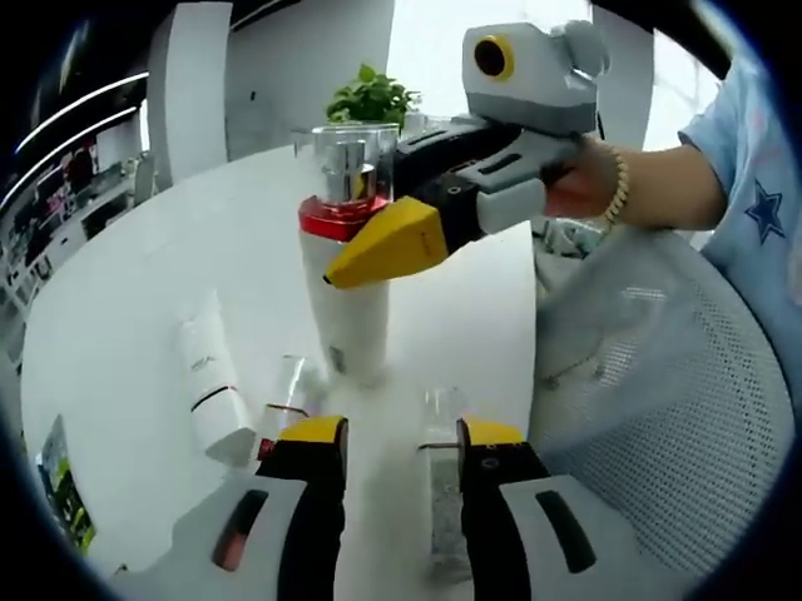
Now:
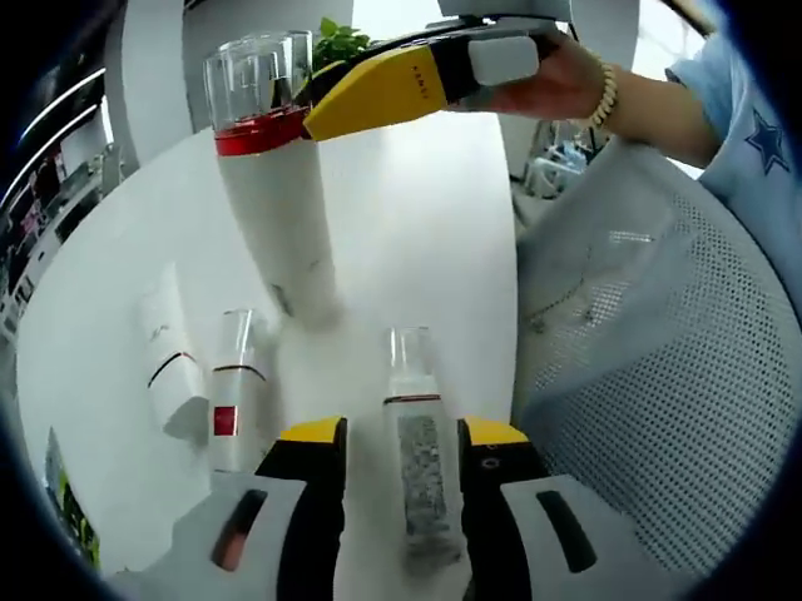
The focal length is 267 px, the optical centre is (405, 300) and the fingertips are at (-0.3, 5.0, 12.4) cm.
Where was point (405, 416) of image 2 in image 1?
[438, 461]
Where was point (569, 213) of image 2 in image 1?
[586, 285]
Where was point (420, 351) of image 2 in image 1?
[450, 406]
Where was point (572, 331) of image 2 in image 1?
[584, 389]
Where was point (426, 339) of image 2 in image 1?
[456, 397]
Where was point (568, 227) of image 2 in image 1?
[585, 297]
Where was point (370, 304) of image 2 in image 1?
[414, 368]
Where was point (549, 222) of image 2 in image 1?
[568, 292]
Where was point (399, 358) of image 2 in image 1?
[432, 412]
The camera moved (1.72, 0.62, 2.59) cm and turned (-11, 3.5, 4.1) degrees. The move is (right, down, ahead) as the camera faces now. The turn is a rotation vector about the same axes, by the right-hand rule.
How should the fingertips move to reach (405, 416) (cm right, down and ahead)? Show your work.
Same point in image 1: (438, 461)
Lens distortion: too large to triangulate
Estimated depth ≈ 10.8 cm
Right of the camera ≈ 0.0 cm
Down from the camera ≈ 5.0 cm
Offset = (right, down, depth) − fingertips = (0.0, 5.0, 10.8) − (-0.3, 5.0, 12.4) = (0.3, 0.0, -1.6) cm
Between the fingers? yes
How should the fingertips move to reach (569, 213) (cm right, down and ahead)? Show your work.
Same point in image 1: (586, 285)
Lens distortion: too large to triangulate
Estimated depth ≈ 19.4 cm
Right of the camera ≈ 14.4 cm
Down from the camera ≈ -7.7 cm
Offset = (right, down, depth) − fingertips = (14.4, -7.7, 19.4) − (-0.3, 5.0, 12.4) = (14.7, -12.7, 7.0) cm
Between the fingers? no
